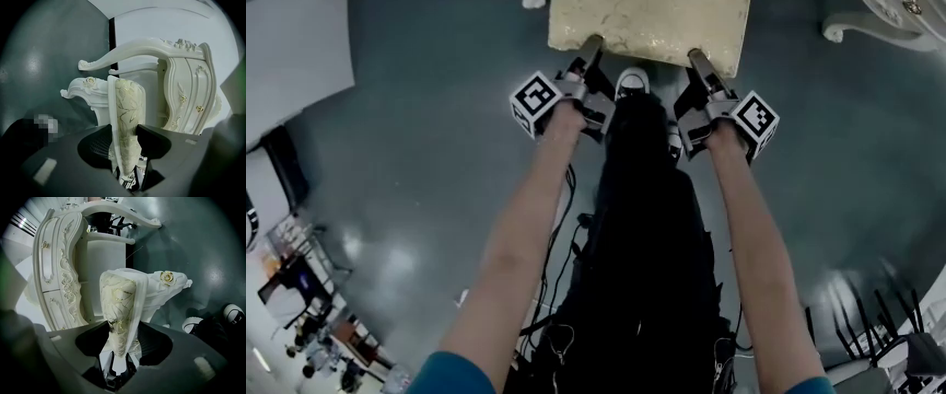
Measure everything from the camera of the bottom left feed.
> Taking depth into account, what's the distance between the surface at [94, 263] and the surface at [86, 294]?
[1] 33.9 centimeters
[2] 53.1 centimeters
[1] 33.9 centimeters
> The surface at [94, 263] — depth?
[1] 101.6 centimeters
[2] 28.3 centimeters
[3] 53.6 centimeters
[3] 53.6 centimeters
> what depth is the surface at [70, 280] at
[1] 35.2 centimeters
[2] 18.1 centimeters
[2] 18.1 centimeters
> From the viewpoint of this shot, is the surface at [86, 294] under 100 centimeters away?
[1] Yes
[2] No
[1] Yes
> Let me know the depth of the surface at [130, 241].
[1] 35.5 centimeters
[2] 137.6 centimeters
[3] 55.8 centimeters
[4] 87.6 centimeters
[3] 55.8 centimeters
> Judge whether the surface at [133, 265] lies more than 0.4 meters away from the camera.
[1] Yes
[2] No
[1] Yes
